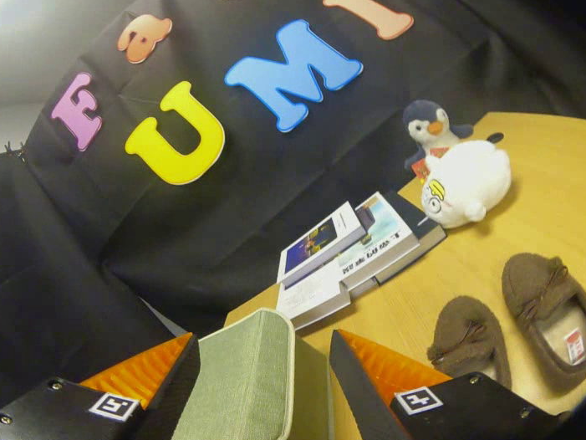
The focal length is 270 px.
Which one is less deep in the scene, the spot at [130, 172] or the spot at [407, 305]? Reply in plain English. The nearer to the camera, of the spot at [130, 172] and the spot at [407, 305], is the spot at [407, 305].
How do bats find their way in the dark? Many bats use echolocation, making calls and listening for the echoes.
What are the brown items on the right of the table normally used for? Wearing on the feet
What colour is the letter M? Blue
distance from camera to the spot at [213, 236]? Reply in plain English. The spot at [213, 236] sits 36 inches from the camera.
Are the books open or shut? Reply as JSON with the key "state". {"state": "shut"}
Identify the one closer to the camera: the spot at [165, 104] or the green fabric storage box seen at [256, 386]. Reply in plain English. Depth-wise, of the spot at [165, 104] and the green fabric storage box seen at [256, 386], the nearer is the green fabric storage box seen at [256, 386].
